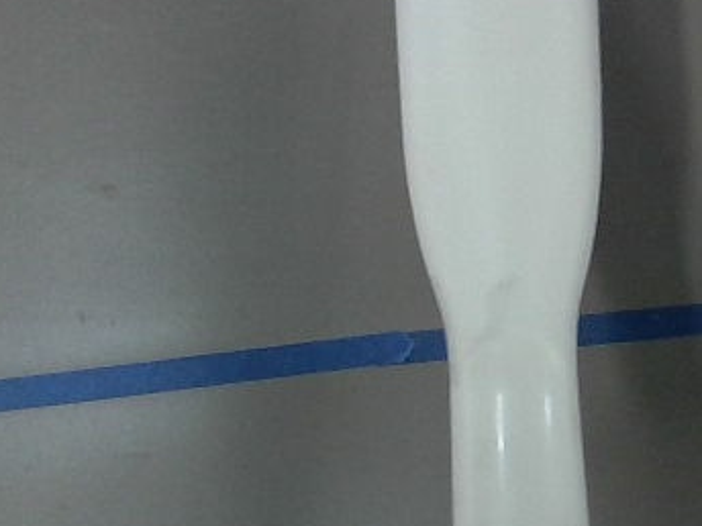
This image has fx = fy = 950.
Query: Which has the lower depth value, the spot at [688, 41] or the spot at [435, 264]?
Result: the spot at [435, 264]
Query: Which has the lower depth value, the spot at [364, 321] or the spot at [547, 351]?
Result: the spot at [547, 351]
Query: How far does the camera sit from the spot at [39, 231]? Roughly is fine.
Result: 304 mm
Query: The spot at [347, 439] — depth? Roughly is fine.
Result: 298 mm
Query: If I'm looking through this camera, how far away is the spot at [172, 482]? Roughly is fine.
Result: 302 mm
